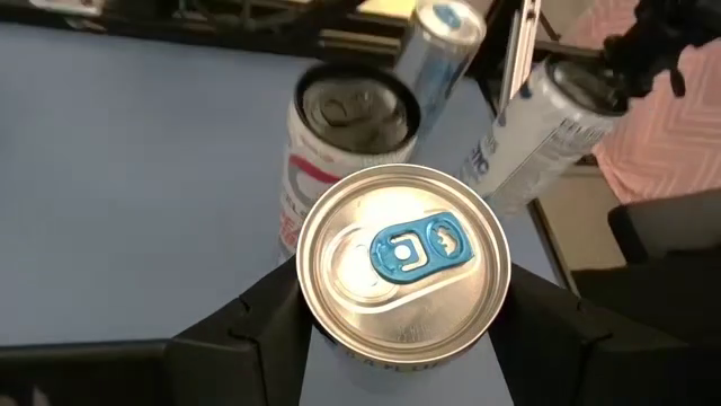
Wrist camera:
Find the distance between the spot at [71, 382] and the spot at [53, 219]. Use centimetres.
About 28.1cm, straight-line.
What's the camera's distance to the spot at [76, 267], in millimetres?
I'd say 236mm.
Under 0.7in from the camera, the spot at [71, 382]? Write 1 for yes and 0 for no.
0
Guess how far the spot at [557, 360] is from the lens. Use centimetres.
About 6.8cm.
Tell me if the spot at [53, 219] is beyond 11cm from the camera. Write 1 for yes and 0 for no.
1
